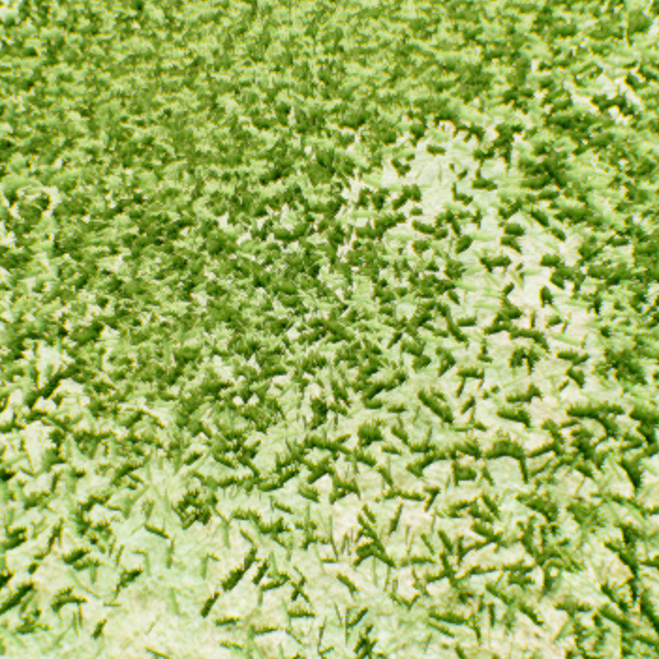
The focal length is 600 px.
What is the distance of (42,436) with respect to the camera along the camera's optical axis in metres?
2.46

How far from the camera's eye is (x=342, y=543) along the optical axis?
2.19m

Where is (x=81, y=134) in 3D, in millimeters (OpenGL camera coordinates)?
(-1522, 1197, -3478)

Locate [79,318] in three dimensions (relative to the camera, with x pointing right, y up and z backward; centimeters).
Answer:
(-120, 6, -279)

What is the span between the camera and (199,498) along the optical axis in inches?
88.7

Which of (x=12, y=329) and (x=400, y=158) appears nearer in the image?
(x=12, y=329)

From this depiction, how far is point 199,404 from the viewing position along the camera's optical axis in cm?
251

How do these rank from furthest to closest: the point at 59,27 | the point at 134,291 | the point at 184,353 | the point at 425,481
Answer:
the point at 59,27 > the point at 134,291 > the point at 184,353 > the point at 425,481

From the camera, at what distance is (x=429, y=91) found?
3.47 metres

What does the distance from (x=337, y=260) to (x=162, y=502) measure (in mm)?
1341

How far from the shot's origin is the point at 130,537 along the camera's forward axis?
2.28m

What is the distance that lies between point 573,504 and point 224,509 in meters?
1.25

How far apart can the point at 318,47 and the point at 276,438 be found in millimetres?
2615

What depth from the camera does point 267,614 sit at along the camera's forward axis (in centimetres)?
212

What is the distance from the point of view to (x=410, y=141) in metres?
3.24

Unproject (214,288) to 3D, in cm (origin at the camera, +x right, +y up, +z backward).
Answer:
(-55, 20, -281)

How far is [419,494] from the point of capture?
2.26m

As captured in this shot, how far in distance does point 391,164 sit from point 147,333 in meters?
1.57

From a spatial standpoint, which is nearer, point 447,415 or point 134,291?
point 447,415

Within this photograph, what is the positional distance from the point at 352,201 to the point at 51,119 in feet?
6.72

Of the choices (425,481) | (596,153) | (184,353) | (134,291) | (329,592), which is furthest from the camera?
(596,153)

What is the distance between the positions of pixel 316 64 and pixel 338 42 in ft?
0.76

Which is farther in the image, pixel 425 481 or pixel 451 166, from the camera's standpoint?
pixel 451 166
